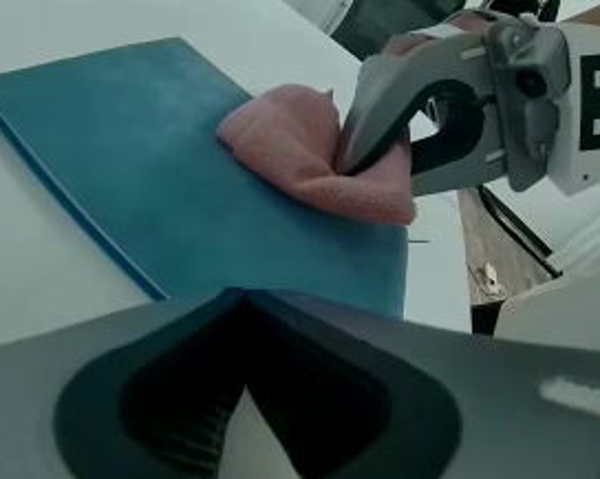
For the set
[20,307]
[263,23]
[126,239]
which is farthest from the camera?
[263,23]

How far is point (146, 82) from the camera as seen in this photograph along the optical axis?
0.525ft

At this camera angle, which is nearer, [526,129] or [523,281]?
[526,129]

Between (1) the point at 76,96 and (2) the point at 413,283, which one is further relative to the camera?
(2) the point at 413,283

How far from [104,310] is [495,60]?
0.712 feet

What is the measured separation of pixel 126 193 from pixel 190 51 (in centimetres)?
14.4

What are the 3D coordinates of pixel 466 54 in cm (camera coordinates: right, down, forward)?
(9.6, -9.4, 15.9)

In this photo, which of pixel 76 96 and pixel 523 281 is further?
pixel 523 281

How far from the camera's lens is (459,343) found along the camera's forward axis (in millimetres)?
81

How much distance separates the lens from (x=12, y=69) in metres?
0.112

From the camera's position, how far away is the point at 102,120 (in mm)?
130

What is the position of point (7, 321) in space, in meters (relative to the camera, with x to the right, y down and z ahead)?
(-0.086, 0.032, 0.082)

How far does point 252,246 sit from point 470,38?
0.161 metres

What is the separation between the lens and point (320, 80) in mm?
353

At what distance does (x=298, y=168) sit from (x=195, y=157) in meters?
0.053

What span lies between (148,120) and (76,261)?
83mm

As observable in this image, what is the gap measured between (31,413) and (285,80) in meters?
0.309

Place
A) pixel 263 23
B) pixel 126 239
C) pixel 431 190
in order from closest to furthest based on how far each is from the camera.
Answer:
pixel 126 239 → pixel 431 190 → pixel 263 23

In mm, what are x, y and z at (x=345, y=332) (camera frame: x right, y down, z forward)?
(11, 23, 88)

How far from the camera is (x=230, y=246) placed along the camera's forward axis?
14.6cm

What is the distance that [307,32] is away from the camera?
46.1cm

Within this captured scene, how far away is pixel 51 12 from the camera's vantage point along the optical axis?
143 mm

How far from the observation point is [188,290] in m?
0.123
